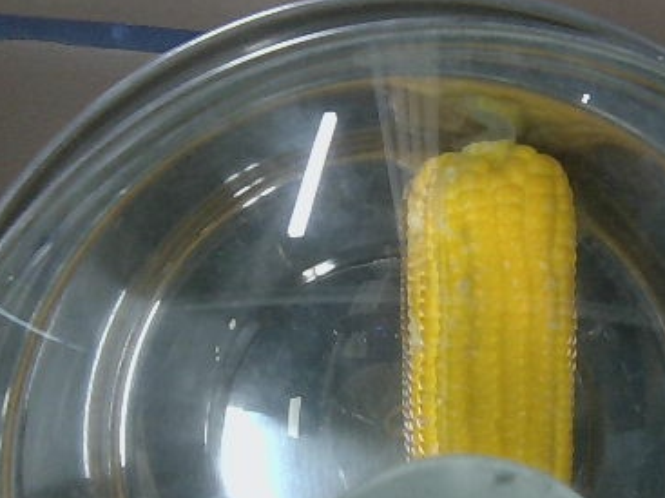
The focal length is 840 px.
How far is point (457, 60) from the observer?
20.1 centimetres

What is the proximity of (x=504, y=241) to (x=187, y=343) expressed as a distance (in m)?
0.098

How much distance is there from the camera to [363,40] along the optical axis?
0.637 feet

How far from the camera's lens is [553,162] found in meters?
0.229

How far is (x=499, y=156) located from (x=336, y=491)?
4.77 inches

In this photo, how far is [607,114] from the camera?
20.4 centimetres

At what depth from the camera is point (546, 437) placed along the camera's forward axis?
230 millimetres

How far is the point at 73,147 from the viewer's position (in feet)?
0.632

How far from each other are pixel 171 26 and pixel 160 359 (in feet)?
0.466

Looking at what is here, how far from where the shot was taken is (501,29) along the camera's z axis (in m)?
0.192

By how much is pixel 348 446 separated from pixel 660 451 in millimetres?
99

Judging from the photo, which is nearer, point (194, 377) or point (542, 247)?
point (542, 247)

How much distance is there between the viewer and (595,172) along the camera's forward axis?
22.4 centimetres

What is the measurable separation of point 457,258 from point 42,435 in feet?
0.386

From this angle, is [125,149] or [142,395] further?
[142,395]

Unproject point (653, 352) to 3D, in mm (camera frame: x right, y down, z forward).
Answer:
(98, 31, 251)

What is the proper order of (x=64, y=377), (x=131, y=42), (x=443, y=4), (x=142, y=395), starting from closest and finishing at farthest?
(x=443, y=4) < (x=64, y=377) < (x=142, y=395) < (x=131, y=42)

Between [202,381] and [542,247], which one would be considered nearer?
[542,247]

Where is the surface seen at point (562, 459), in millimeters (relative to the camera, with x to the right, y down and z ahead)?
(66, 60, 234)

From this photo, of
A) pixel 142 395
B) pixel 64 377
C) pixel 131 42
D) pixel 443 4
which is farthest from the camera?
pixel 131 42

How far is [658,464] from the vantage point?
0.837 ft

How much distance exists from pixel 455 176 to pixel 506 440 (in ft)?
0.244

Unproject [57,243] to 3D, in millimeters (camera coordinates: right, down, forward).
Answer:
(-62, -1, 197)
